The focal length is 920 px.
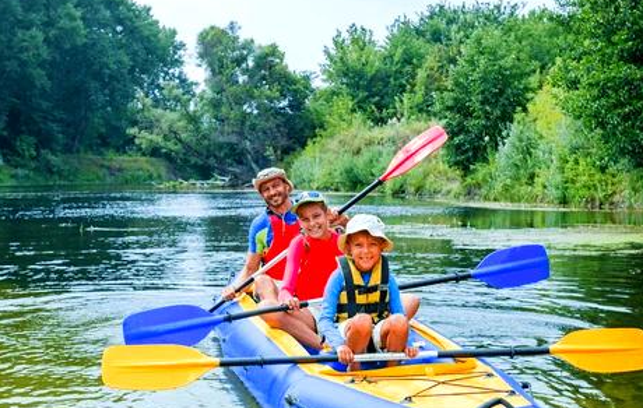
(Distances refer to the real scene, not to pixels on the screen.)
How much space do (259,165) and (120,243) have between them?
33.8 m

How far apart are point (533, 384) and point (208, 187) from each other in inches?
1522

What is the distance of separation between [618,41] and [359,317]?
1087cm

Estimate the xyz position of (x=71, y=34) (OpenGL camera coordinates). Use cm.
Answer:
(-1390, 946, -5133)

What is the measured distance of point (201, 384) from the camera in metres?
6.00

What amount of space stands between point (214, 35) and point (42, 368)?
43.6 m

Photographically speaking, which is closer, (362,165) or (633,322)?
(633,322)

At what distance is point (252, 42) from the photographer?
48.9 m

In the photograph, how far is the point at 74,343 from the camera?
7.15m

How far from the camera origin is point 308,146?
44062 millimetres

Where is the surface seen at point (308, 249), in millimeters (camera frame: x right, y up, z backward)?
(-86, -294, -5963)

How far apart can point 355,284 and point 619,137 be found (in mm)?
11122

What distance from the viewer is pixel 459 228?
16.3 m

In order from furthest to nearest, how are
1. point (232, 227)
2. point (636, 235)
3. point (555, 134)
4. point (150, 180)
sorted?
point (150, 180), point (555, 134), point (232, 227), point (636, 235)

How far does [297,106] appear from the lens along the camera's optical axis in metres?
49.7

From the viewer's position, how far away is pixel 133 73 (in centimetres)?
6250

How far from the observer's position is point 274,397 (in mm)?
4890

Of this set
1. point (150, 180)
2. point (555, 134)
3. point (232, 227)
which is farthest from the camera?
point (150, 180)

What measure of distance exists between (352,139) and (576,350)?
103 feet

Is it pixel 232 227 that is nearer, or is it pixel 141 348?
pixel 141 348

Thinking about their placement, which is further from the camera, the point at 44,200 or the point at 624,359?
the point at 44,200

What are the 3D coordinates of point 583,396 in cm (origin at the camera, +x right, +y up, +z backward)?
(158, -116, -556)

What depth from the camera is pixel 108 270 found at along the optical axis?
11.2 m
